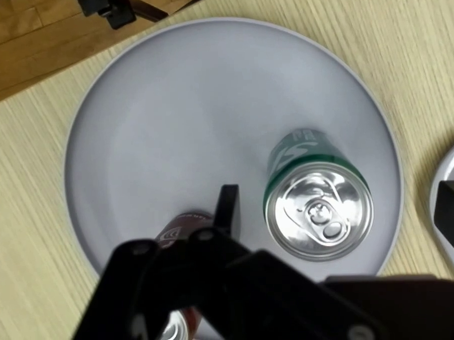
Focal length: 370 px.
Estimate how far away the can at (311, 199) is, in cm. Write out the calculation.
Real size ≈ 5.5 cm
Edge pixels: (271, 236), (351, 163)
Apparent size = √((351 - 271)² + (236 - 163)²) = 108 px
Distance from the camera = focal length · real size / apparent size = 370 · 5.5 / 108 = 18.8 cm
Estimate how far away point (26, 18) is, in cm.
101.5
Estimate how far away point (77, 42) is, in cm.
102.1
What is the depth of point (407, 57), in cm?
26.5
